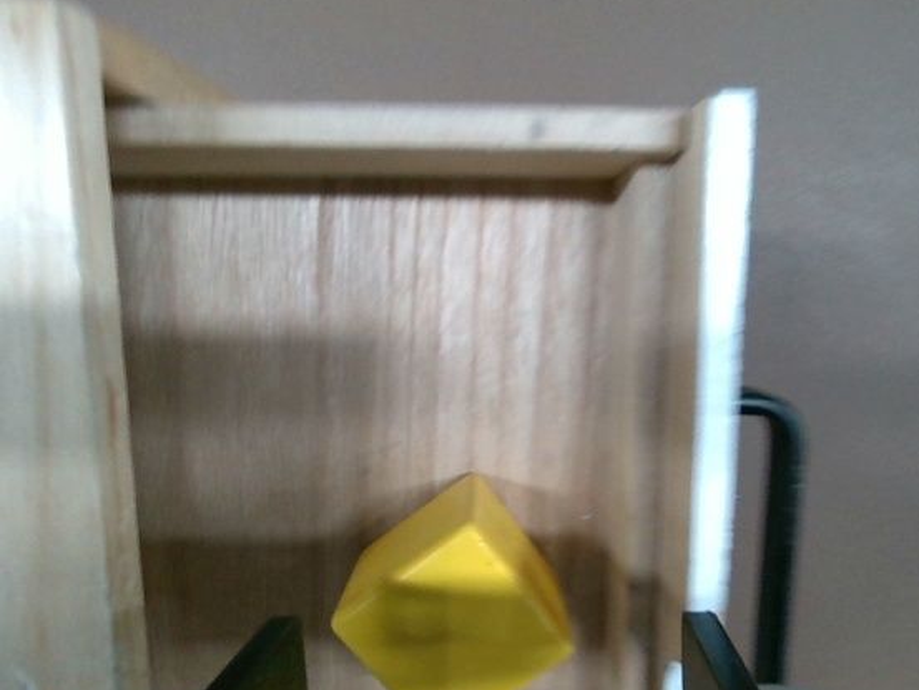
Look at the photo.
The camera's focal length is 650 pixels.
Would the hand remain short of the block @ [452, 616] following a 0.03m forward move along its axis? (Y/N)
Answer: N.
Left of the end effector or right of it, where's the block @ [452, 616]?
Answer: Left!
